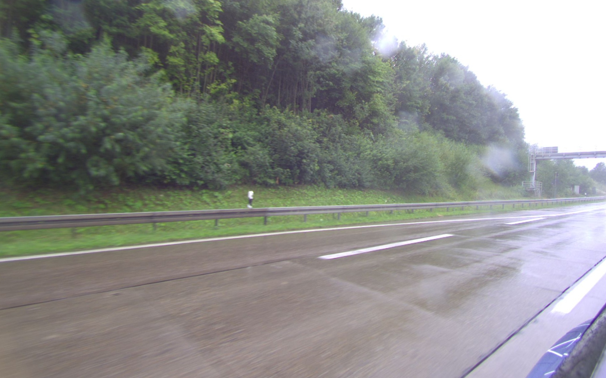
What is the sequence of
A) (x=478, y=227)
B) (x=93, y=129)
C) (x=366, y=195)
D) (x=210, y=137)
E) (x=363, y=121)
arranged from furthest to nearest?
(x=363, y=121) > (x=366, y=195) > (x=210, y=137) > (x=478, y=227) > (x=93, y=129)

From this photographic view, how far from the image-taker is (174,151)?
45.8ft

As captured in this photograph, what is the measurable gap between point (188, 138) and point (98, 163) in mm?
4166

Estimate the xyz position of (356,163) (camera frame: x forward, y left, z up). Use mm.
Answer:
(22055, -3583, 1633)

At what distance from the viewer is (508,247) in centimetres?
855

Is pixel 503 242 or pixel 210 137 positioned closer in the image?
pixel 503 242

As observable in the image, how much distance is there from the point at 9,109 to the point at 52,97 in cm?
218

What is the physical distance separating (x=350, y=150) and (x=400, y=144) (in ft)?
17.2

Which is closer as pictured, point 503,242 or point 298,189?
point 503,242

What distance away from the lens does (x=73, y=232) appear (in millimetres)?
9915

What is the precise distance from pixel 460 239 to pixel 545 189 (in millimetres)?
54520

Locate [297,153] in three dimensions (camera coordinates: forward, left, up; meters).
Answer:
(18.45, 0.31, 1.93)

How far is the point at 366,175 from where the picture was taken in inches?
872

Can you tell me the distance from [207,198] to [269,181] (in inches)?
154

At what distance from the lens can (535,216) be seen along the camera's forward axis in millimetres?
18492

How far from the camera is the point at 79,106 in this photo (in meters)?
11.9

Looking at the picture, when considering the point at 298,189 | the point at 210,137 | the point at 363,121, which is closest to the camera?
the point at 210,137

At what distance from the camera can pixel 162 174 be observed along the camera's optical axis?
544 inches

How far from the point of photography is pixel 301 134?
60.5 feet

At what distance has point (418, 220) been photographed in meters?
15.4

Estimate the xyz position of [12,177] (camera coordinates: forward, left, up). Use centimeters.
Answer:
(1026, 929, 35)

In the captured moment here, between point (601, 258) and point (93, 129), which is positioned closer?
point (601, 258)

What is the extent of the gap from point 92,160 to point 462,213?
1935 cm
